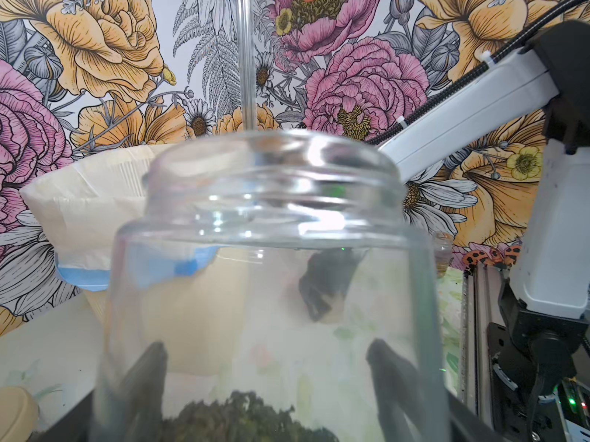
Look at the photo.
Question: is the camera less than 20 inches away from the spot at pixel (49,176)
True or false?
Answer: True.

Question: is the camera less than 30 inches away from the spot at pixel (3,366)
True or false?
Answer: True.

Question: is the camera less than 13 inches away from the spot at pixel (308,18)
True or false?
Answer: False.

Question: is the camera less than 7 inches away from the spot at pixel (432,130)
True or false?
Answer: False.

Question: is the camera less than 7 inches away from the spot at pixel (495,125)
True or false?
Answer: False.

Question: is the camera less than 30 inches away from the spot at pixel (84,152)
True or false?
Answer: True.

